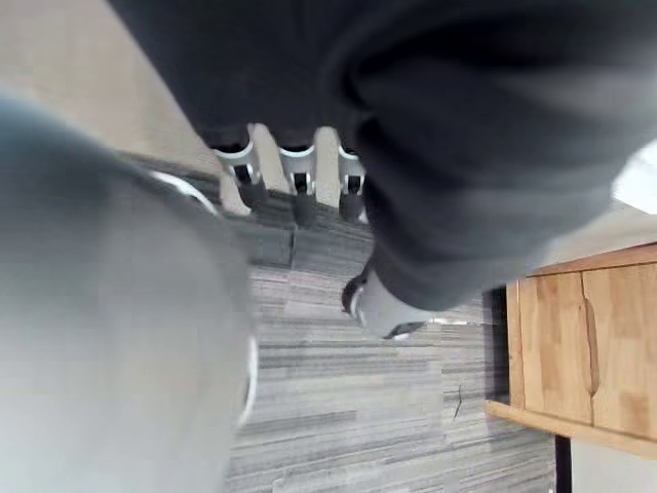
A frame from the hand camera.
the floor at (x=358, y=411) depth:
0.686m.
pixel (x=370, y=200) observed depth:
0.073m.
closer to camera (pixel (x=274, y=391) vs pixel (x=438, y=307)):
Pixel (x=438, y=307).
